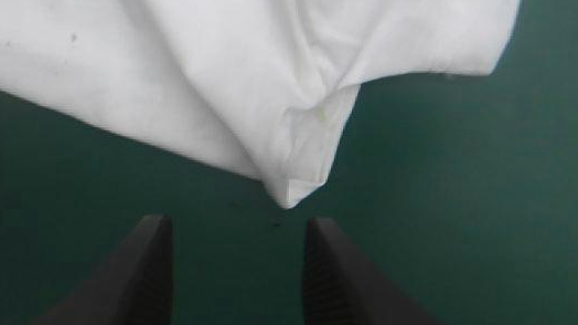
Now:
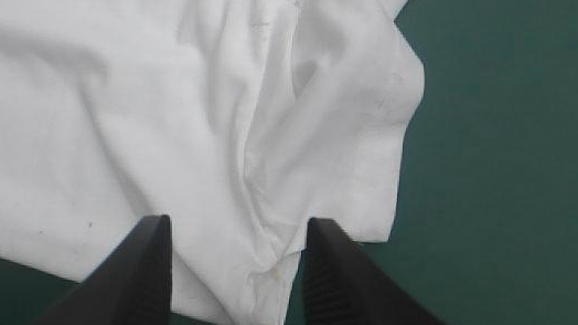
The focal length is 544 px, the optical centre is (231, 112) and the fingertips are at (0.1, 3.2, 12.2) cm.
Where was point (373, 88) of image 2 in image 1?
out of view
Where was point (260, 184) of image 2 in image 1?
out of view
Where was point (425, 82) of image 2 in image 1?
out of view
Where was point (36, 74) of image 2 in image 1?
out of view
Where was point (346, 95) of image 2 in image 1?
out of view
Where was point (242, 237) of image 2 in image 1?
[279, 60]
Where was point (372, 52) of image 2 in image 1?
out of view
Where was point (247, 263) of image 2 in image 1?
[284, 96]
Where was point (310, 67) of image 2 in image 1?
out of view
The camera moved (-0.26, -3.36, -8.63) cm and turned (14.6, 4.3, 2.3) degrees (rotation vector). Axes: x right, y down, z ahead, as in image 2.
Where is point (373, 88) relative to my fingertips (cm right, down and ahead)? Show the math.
In image 1: out of view, so can't triangulate
Estimated depth ≈ 27.5 cm
Right of the camera = (x - centre x) × depth / focal length = (373 - 231) × 27.5 / 544 = 7.2 cm
Down from the camera = (y - centre y) × depth / focal length = (88 - 112) × 27.5 / 544 = -1.2 cm
From the fingertips = (right, down, depth) - fingertips = (7.2, -1.2, 27.5) - (0.1, 3.2, 12.2) = (7.1, -4.4, 15.3) cm
Between the fingers? no
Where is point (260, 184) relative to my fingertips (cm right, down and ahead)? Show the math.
In image 1: out of view, so can't triangulate
Estimated depth ≈ 28.2 cm
Right of the camera = (x - centre x) × depth / focal length = (260 - 231) × 28.2 / 544 = 1.5 cm
Down from the camera = (y - centre y) × depth / focal length = (184 - 112) × 28.2 / 544 = 3.7 cm
From the fingertips = (right, down, depth) - fingertips = (1.5, 3.7, 28.2) - (0.1, 3.2, 12.2) = (1.4, 0.5, 16.0) cm
Between the fingers? no
